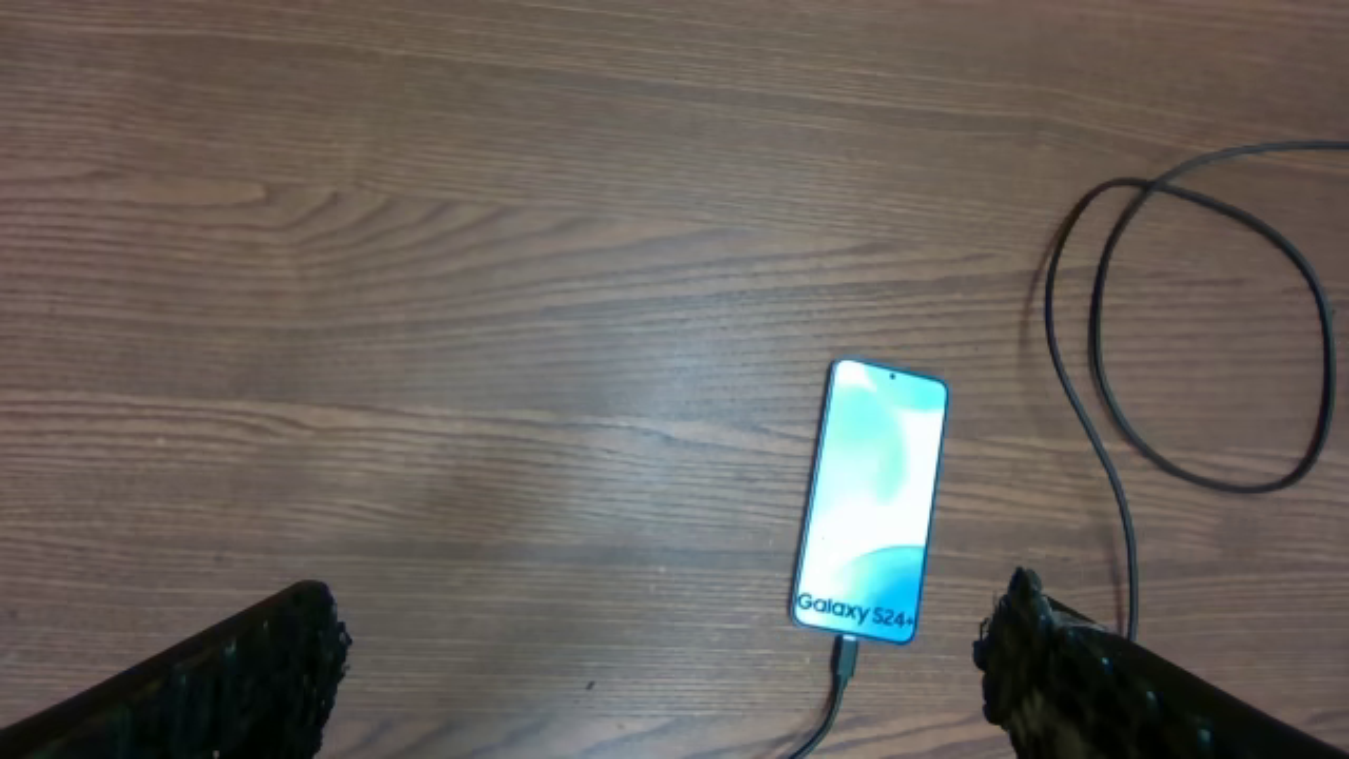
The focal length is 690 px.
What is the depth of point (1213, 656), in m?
0.429
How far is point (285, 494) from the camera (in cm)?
36.1
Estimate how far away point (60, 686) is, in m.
0.333
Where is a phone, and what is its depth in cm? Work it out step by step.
Pixel: (882, 424)
Edge pixels: (851, 634), (892, 367)
Span in pixels = sqrt((892 - 851)**2 + (634 - 367)**2) = 270 px
Physical span ~ 15.7 cm
Depth = focal length * physical span / span in pixels = 690 * 15.7 / 270 = 40.1 cm
